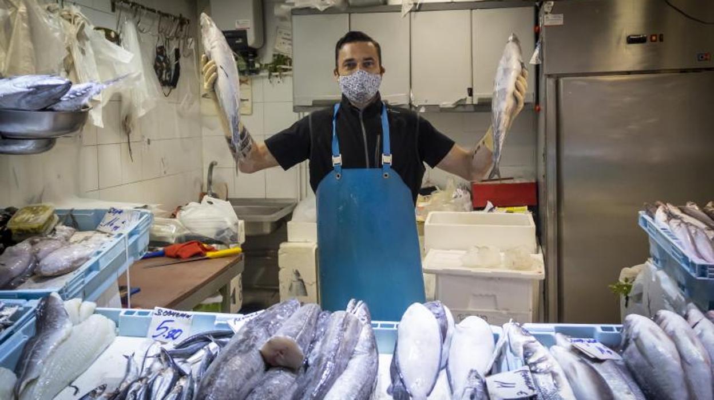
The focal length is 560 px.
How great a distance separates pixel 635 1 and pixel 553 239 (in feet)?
5.66

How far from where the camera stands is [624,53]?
388cm

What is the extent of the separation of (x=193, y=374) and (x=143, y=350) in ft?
0.91

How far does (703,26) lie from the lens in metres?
3.81

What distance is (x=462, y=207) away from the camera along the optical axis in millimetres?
4469

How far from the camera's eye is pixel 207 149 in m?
5.37

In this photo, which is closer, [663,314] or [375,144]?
[663,314]

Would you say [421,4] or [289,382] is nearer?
[289,382]

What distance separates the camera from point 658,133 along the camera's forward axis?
3865 millimetres

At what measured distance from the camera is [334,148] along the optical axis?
240cm

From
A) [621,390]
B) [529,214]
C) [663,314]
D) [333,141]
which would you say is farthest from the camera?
[529,214]

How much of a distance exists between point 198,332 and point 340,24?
358 cm

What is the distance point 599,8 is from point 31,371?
3.94 metres

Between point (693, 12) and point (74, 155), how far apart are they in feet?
13.7

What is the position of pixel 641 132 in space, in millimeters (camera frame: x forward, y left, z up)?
(3885, -1961, 464)

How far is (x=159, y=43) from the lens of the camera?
4500mm

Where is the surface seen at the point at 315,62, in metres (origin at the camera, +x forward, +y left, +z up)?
(4.64, 0.34, 1.13)

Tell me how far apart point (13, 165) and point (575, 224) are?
11.6ft

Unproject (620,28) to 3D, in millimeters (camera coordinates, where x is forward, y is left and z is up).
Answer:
(3873, -1813, 1175)

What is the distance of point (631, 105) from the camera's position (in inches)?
153

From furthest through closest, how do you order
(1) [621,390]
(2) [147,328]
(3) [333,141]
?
(3) [333,141] → (2) [147,328] → (1) [621,390]

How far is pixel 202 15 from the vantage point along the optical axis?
67.2 inches

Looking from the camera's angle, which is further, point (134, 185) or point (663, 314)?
point (134, 185)
